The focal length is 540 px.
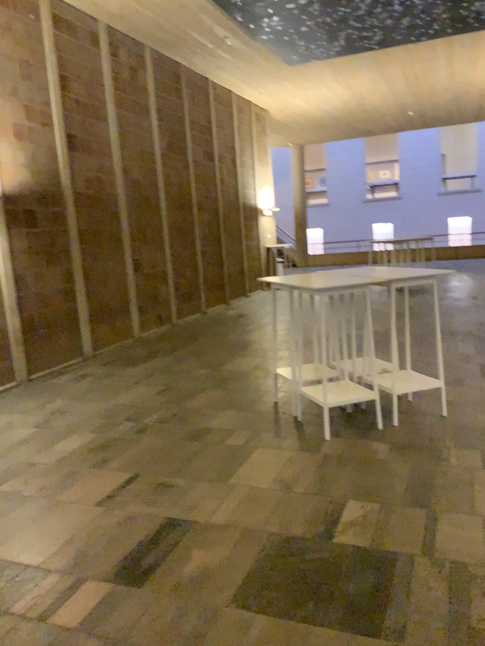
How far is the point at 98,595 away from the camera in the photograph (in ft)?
8.05

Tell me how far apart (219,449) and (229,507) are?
2.91 ft

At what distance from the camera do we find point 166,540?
2859 millimetres

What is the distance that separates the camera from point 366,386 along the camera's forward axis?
15.0 feet

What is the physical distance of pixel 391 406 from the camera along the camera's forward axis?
15.0 feet

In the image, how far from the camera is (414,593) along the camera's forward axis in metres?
2.32

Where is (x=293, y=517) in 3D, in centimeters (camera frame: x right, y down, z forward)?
(29, 113, 299)

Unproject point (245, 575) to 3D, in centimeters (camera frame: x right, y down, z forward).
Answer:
(2, 122, 252)

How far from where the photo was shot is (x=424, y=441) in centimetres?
390

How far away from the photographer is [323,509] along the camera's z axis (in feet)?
10.0

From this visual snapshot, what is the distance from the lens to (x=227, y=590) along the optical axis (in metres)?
2.42

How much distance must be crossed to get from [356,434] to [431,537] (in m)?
1.45

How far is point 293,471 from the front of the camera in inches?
140

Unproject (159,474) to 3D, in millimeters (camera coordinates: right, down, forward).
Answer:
(-563, 1085, 3668)

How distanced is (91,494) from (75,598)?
3.35ft

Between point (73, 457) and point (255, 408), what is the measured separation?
5.25ft
